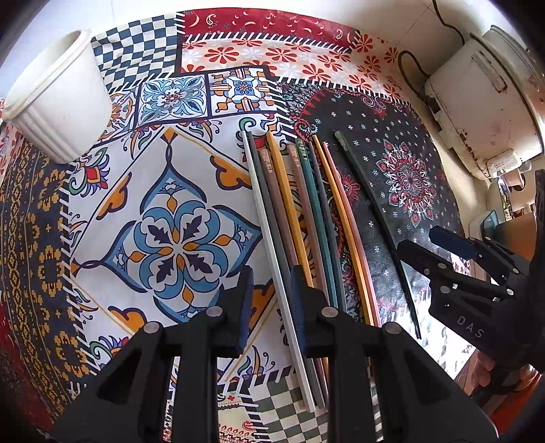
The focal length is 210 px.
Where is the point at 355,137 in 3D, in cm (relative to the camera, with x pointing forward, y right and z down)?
(19.3, 8.5, -8.5)

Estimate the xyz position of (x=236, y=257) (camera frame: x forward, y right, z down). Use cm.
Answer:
(13.7, -2.5, 2.5)

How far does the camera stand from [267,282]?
13.8 centimetres

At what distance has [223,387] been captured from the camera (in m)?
0.110

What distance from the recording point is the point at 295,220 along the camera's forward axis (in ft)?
0.487

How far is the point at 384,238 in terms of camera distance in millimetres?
171

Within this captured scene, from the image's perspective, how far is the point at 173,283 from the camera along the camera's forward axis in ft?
0.399

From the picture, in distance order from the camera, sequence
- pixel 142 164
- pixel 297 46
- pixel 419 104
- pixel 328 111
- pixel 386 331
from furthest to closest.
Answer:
pixel 419 104
pixel 297 46
pixel 328 111
pixel 142 164
pixel 386 331

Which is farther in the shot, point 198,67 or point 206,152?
point 198,67

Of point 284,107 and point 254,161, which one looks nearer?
point 254,161

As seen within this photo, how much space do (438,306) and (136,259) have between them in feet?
0.655

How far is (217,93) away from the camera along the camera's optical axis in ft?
0.534

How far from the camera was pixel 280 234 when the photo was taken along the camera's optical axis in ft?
0.484

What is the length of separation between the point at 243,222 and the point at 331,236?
0.216 ft

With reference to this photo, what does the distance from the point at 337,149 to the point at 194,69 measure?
0.562 ft

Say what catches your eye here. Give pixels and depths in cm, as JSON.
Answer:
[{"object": "white chopstick", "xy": [269, 245], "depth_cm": 14.1}, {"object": "patchwork cloth", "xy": [171, 221], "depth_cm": 13.1}]

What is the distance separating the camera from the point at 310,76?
202 mm

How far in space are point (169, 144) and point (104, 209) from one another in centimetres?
7.2
